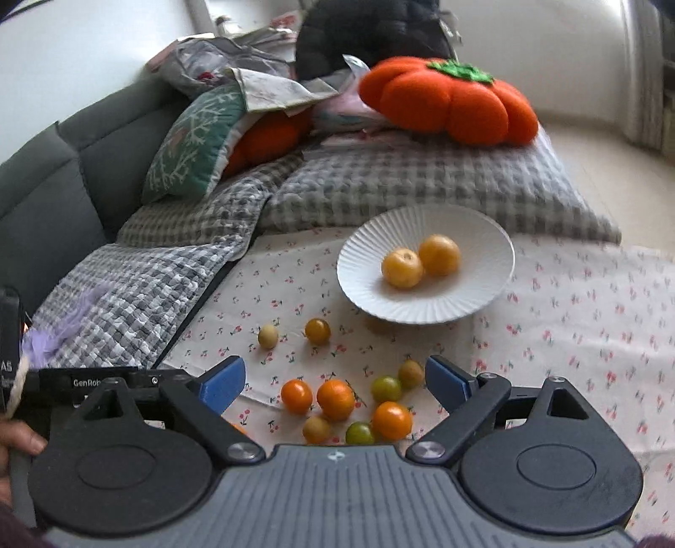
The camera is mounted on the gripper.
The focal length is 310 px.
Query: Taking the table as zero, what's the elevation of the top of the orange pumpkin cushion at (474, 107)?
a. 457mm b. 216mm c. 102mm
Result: b
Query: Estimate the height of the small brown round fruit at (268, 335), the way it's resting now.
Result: 19mm
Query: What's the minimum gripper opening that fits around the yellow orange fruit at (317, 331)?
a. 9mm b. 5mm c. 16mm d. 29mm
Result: d
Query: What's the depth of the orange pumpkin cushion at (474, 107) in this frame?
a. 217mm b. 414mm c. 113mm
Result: b
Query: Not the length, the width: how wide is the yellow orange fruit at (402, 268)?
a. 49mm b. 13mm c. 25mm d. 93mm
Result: a
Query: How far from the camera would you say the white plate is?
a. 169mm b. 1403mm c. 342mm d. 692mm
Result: c
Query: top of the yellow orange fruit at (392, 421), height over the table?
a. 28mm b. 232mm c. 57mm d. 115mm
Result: a
